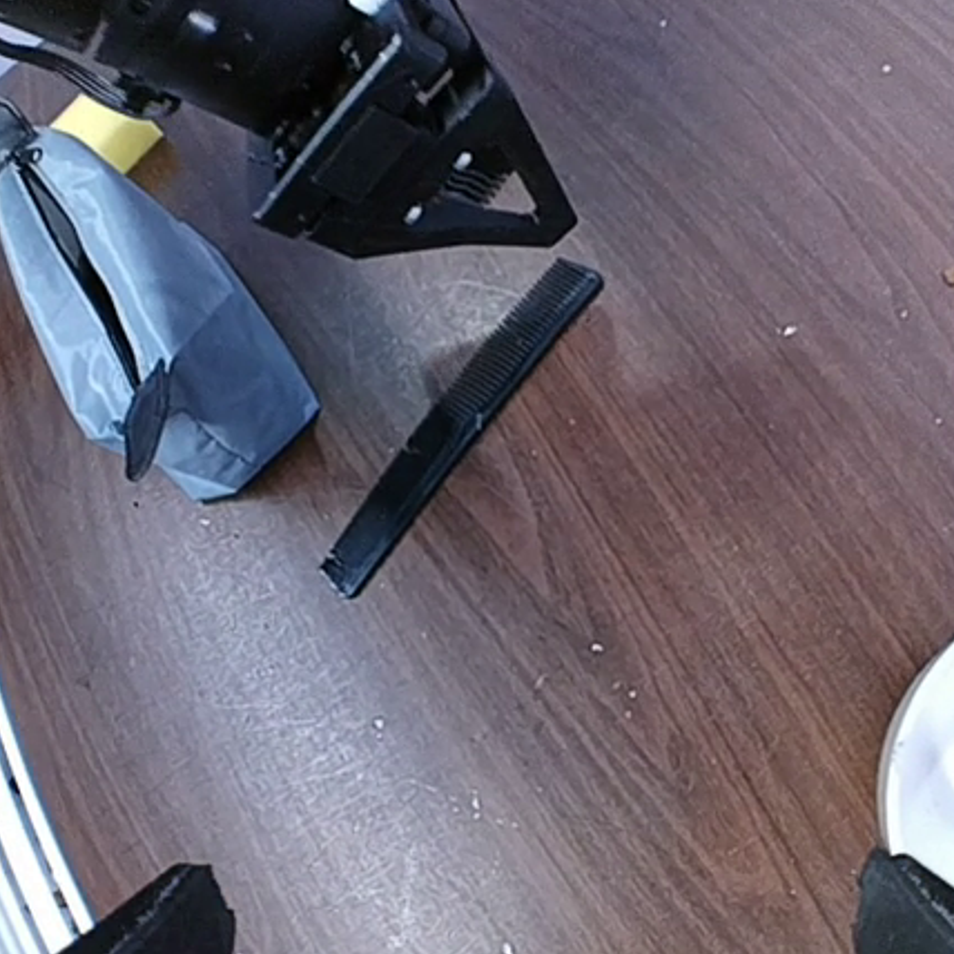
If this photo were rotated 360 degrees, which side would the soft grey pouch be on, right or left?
left

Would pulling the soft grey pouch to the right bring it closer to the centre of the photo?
yes

